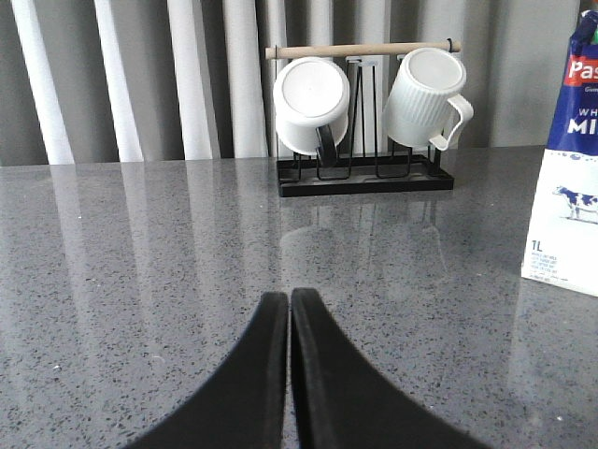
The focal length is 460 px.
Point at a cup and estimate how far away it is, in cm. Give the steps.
Position in the image: (424, 95)
Edges: (415, 146), (450, 53)
Apparent span = √((450 - 415)² + (146 - 53)²) = 99 px
Physical span ≈ 11.8 cm
Depth = focal length · physical span / apparent span = 460 · 11.8 / 99 = 54.8 cm
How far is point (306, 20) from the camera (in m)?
0.726
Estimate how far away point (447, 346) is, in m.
0.303
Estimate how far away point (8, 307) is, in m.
0.364
